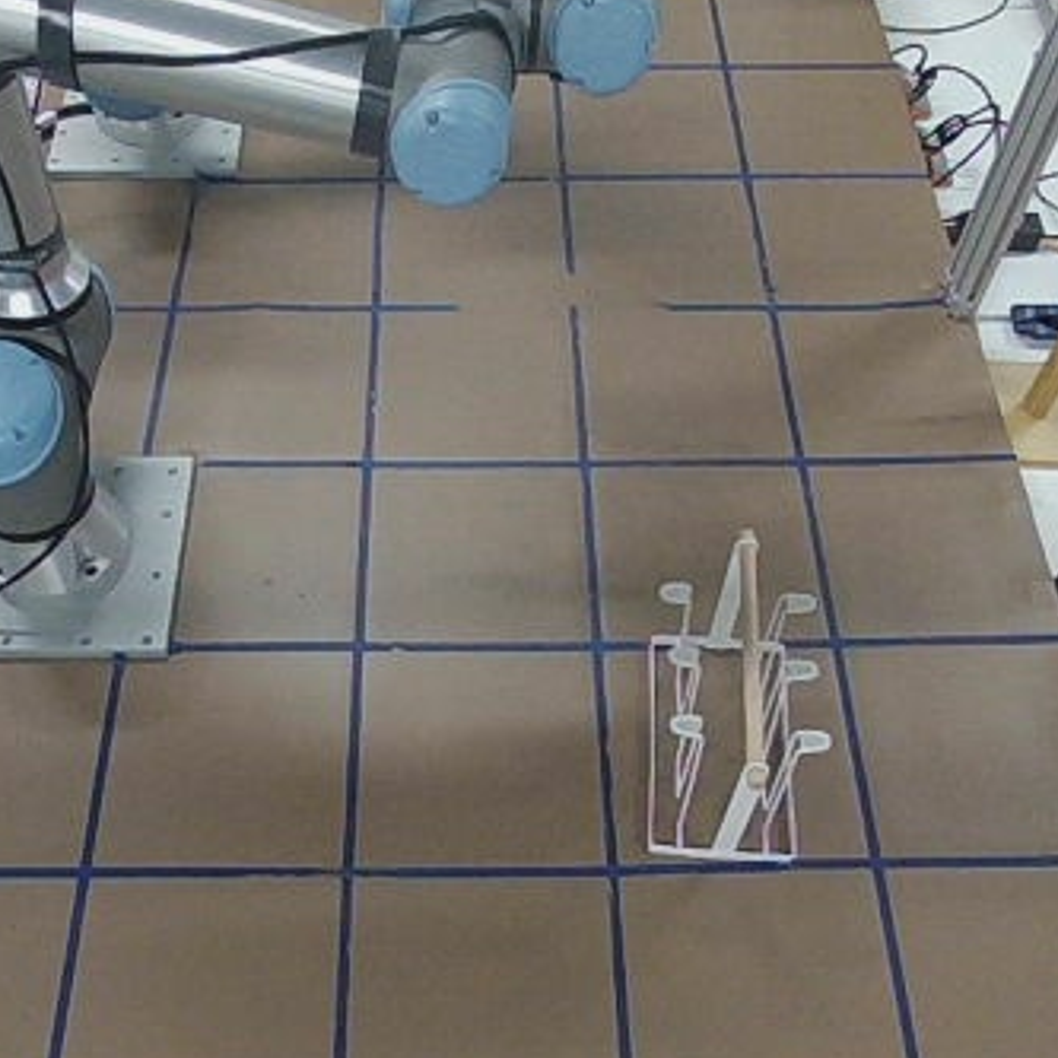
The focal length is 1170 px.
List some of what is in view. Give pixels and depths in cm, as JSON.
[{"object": "white wire cup rack", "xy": [719, 738], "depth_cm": 111.9}]
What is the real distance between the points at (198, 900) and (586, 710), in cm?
40.6
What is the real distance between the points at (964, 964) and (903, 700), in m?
0.265
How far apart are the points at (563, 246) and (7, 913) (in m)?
1.017
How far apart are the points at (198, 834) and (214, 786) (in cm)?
4.9
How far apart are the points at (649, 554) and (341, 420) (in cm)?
38.5
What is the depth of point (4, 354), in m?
1.045
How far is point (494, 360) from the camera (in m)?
1.377
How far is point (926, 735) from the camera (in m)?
1.123
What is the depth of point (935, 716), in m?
1.136
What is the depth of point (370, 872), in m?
1.061
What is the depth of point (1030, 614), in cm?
119.0
